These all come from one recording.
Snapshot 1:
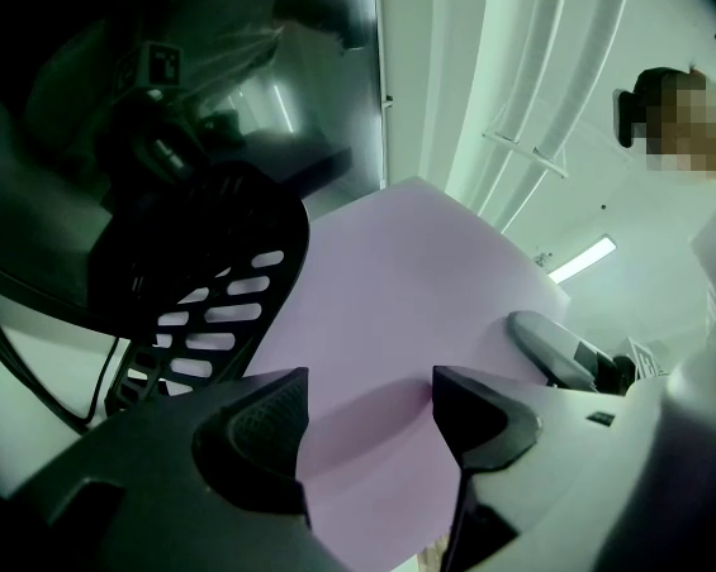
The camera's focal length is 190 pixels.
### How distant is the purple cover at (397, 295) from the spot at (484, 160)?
The distance is about 44.5 in.

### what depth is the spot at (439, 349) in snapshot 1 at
Close to 4.0 in.

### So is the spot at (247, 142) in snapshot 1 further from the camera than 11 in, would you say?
no

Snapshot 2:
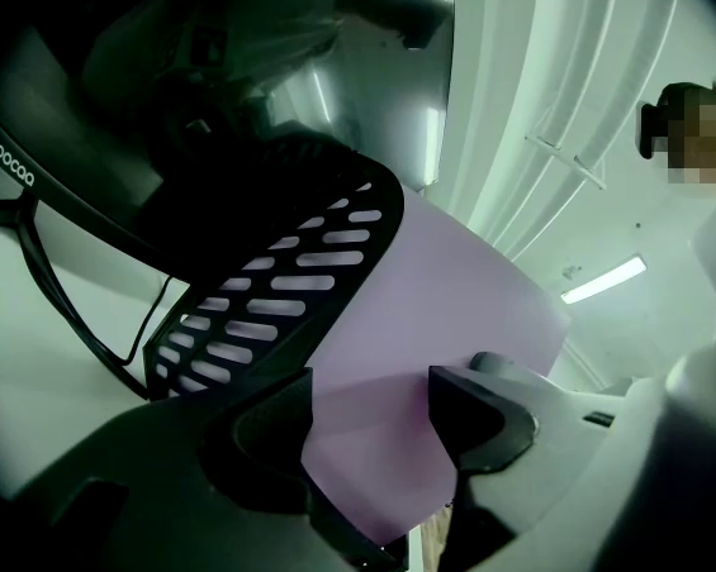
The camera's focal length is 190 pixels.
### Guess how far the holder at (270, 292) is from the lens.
Depth: 4.9 in.

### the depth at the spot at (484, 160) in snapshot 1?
Estimated at 30.0 in.

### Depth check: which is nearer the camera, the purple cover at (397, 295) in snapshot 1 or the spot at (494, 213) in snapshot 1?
That's the purple cover at (397, 295) in snapshot 1.

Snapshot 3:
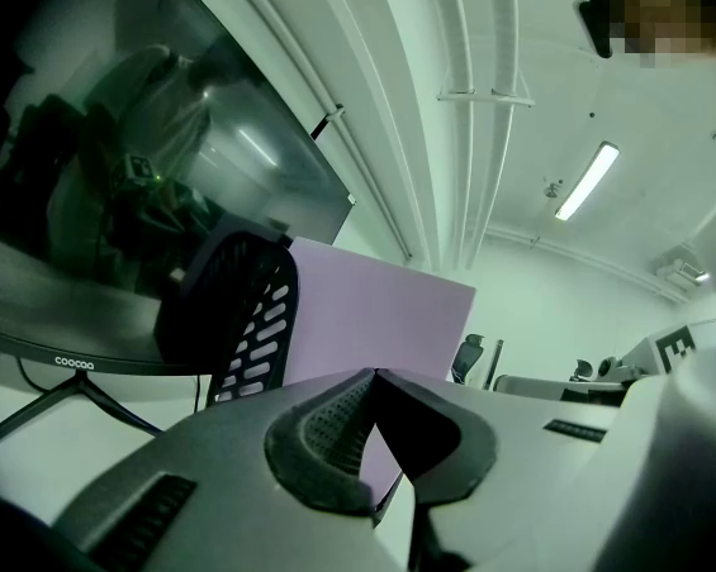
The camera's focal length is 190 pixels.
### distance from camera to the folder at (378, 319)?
6.9 in from the camera.

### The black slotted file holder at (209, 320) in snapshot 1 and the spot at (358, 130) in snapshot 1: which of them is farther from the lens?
The spot at (358, 130) in snapshot 1 is further away.

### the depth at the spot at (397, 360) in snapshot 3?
6.2 in.

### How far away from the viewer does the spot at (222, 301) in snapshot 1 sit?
Depth: 4.3 in.

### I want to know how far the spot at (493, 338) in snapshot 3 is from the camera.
The depth is 91.8 in.

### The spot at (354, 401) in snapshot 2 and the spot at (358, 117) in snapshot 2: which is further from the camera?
The spot at (358, 117) in snapshot 2 is farther.

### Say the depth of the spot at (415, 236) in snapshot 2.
That's 5.7 in.

